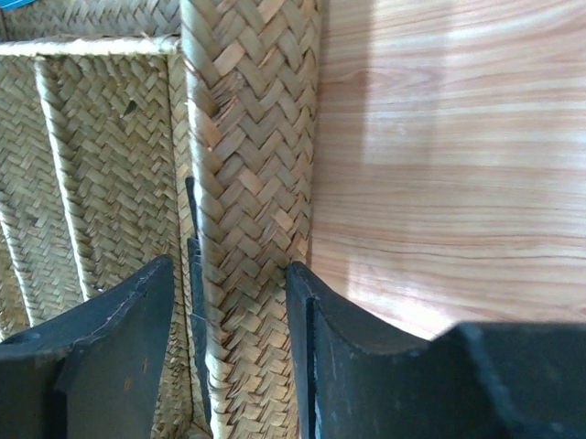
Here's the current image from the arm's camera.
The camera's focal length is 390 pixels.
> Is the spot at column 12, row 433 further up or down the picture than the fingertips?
down
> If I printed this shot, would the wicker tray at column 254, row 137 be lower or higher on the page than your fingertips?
higher
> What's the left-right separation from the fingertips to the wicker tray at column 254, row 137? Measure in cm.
0.9 cm right
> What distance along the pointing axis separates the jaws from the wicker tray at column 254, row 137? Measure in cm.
1.2 cm
